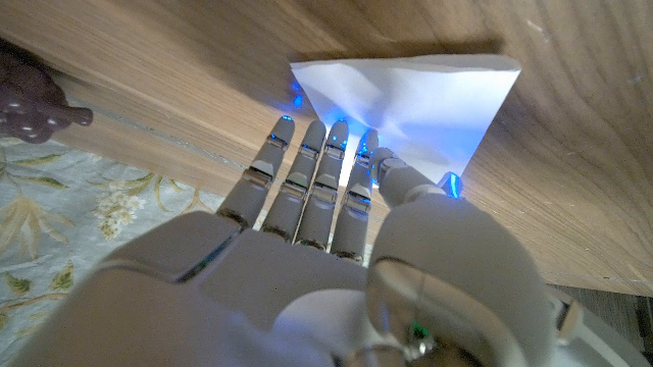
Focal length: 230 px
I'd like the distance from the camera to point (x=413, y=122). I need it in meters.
0.139 m.
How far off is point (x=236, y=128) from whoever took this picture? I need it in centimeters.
It's roughly 22.2 cm from the lens.
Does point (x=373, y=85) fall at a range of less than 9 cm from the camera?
Nope.
